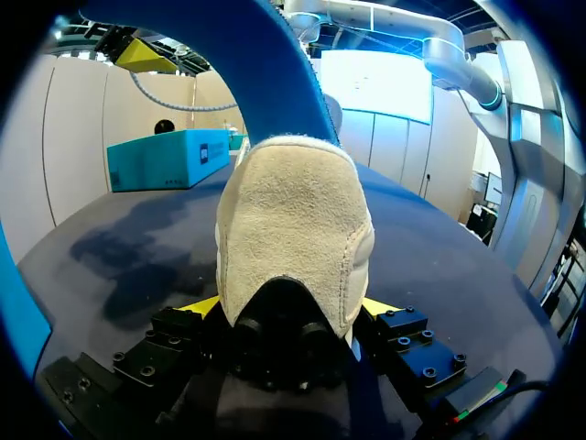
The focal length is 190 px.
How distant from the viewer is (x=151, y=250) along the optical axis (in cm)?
18.9

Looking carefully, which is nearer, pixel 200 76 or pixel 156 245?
pixel 156 245

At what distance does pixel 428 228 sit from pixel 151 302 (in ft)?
1.358

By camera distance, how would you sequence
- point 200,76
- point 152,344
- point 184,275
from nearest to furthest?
point 152,344
point 184,275
point 200,76

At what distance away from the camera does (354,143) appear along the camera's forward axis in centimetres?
200.0

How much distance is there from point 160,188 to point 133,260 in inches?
11.99

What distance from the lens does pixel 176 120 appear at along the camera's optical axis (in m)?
2.079

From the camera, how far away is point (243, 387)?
81 mm

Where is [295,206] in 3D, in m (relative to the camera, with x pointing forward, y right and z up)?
(0.065, 0.001, 0.006)

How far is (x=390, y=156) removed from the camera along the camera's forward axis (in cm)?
190.7

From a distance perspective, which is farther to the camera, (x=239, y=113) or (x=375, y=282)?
(x=239, y=113)

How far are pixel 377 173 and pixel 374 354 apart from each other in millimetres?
815

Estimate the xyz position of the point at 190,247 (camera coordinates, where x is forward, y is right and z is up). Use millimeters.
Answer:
(205, -117, -27)

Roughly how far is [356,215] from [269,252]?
0.111 ft

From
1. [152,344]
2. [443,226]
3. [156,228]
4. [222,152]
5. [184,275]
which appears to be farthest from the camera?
[222,152]

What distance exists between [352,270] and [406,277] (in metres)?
0.158

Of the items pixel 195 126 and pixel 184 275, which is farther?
pixel 195 126

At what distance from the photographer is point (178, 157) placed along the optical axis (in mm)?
369

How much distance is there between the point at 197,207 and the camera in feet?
1.025

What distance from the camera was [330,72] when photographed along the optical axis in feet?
4.501

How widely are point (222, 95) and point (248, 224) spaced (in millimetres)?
2832

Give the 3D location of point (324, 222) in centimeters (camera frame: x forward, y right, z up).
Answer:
(6.4, 1.1, 0.1)

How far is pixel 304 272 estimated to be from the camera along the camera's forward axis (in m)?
0.061
